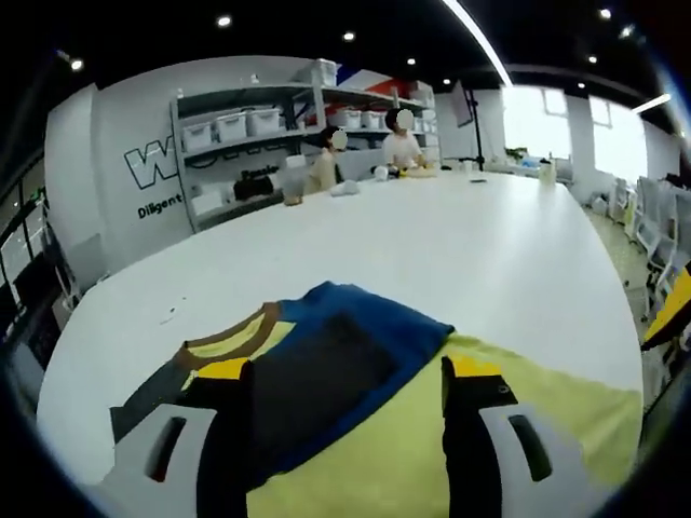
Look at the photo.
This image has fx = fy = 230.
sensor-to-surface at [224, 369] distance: 9 cm.
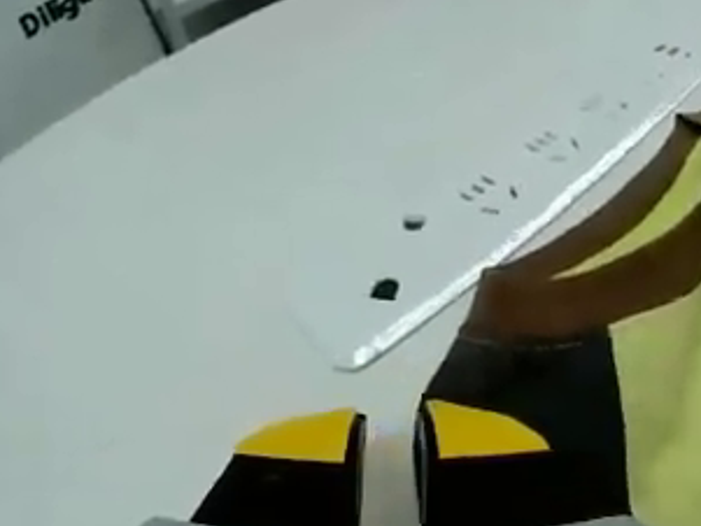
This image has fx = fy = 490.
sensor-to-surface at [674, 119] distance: 19 cm.
